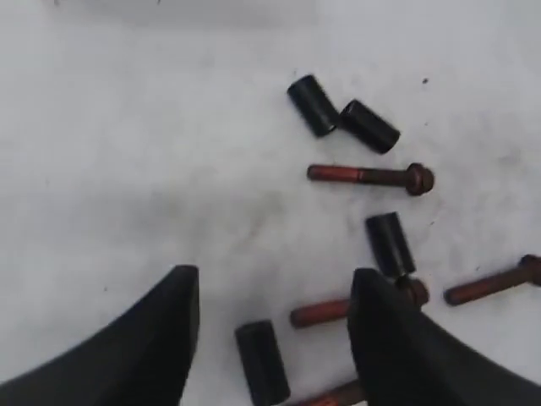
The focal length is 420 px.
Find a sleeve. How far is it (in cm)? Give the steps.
Position in the image: (262, 363)
Endpoints: (243, 369), (282, 358)
Span in pixels = sqrt((282 - 243)^2 + (369 - 358)^2) = 41 px
Actual span: about 1.8 cm
Distance = focal length * actual span / span in pixels = 420 * 1.8 / 41 = 18.4 cm
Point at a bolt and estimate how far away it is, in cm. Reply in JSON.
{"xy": [372, 178], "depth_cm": 23.7}
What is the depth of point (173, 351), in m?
0.09
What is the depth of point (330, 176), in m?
0.23
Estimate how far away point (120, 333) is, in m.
0.08
